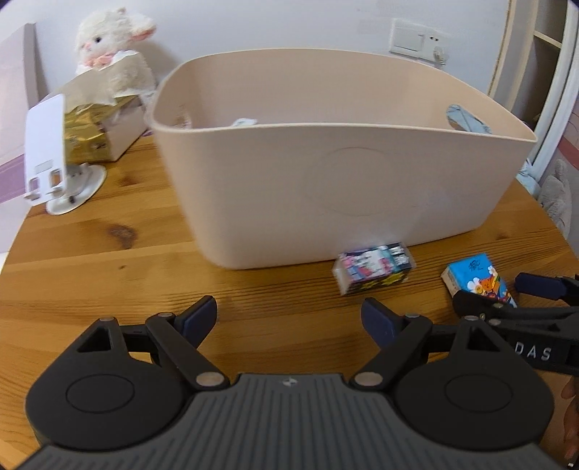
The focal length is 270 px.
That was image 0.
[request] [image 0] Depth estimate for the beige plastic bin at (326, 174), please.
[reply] About 0.124 metres.
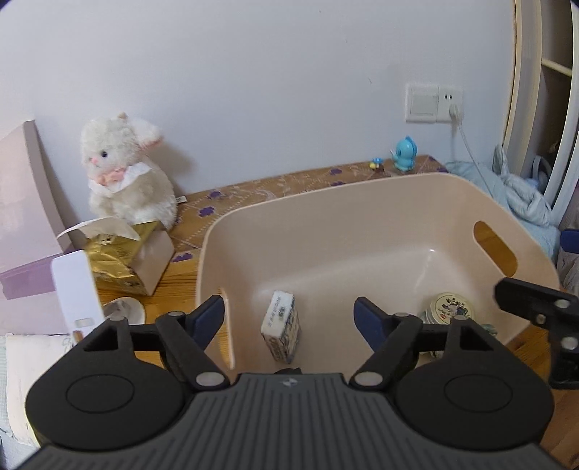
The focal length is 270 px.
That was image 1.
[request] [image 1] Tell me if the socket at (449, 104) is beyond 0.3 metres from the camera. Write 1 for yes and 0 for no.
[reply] 1
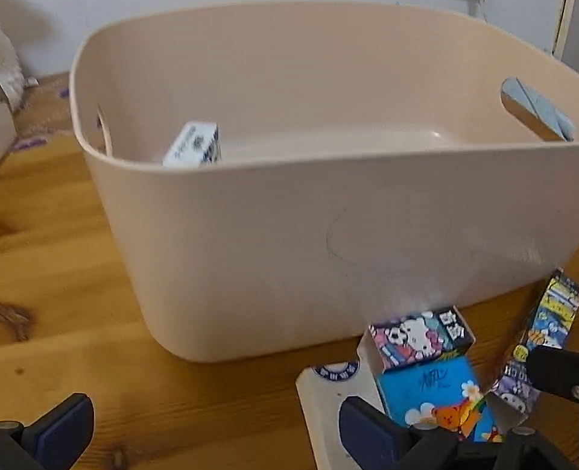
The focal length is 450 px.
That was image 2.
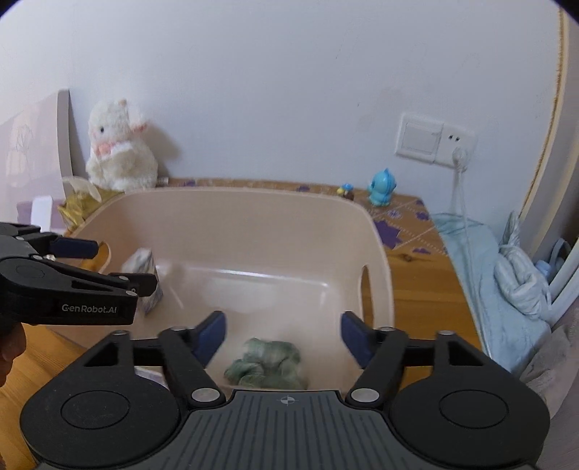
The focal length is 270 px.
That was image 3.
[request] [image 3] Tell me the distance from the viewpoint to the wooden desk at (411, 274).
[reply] About 0.355 metres.
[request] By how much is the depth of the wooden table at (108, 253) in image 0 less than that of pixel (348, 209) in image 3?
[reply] 0.066 metres.
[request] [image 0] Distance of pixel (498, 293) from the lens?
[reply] About 0.160 metres.
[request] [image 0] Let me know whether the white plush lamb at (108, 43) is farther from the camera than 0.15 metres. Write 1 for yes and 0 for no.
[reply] 1
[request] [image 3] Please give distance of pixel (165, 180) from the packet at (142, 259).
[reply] About 0.361 metres.
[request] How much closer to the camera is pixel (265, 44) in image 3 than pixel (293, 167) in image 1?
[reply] 0.170 metres.
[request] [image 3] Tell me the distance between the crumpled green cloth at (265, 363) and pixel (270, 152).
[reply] About 0.421 metres.
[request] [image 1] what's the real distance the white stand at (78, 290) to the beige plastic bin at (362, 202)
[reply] About 0.332 metres.
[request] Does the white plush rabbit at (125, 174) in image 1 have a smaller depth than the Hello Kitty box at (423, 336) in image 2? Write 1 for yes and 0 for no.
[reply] 0
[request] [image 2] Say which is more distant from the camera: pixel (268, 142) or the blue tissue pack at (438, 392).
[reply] Pixel (268, 142).
